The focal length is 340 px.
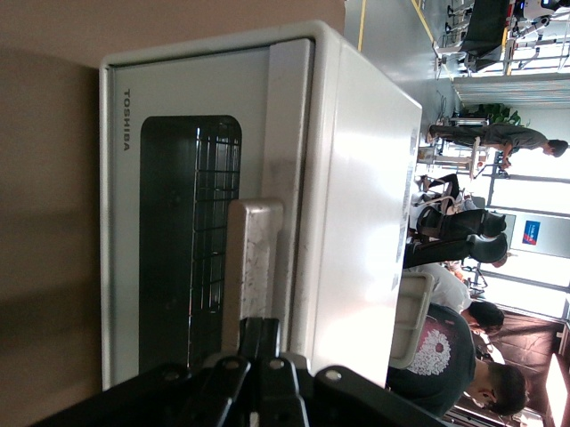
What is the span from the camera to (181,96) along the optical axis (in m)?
0.207

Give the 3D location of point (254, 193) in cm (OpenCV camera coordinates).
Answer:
(-1.8, -1.1, 17.9)

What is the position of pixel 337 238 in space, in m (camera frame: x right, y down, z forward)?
(0.026, 0.013, 0.187)

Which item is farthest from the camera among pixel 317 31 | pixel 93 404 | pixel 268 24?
pixel 268 24

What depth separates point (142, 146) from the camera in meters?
0.237

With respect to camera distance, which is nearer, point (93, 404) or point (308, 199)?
point (93, 404)

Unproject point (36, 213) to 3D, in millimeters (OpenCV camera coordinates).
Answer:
(-182, -1, 244)

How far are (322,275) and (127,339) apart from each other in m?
0.181

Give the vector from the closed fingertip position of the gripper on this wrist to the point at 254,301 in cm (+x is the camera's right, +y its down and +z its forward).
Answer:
(-0.7, -1.3, 0.5)

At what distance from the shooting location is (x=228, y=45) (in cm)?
17.9

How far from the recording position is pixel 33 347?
25.5 centimetres

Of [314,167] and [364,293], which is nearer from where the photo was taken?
[314,167]

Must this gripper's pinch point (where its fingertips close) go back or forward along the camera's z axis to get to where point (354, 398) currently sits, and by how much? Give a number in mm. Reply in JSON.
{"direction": "back", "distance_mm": 63}

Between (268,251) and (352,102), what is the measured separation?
0.088 m

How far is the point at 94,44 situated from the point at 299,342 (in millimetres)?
265

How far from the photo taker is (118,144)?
9.85 inches

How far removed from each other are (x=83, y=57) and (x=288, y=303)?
0.241 meters

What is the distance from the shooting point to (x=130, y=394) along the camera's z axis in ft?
0.301

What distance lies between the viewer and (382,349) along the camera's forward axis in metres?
0.324

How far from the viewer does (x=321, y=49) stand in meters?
0.152

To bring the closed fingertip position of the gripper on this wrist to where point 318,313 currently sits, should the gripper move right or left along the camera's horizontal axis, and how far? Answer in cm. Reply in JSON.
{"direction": "right", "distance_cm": 2.5}

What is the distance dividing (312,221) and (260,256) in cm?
3.0

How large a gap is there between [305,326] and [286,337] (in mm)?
12

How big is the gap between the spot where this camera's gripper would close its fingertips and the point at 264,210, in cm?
5.5

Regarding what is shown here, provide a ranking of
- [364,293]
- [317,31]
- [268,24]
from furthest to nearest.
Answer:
[268,24]
[364,293]
[317,31]

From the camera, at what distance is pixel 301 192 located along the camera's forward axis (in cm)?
16.6

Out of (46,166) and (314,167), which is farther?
(46,166)
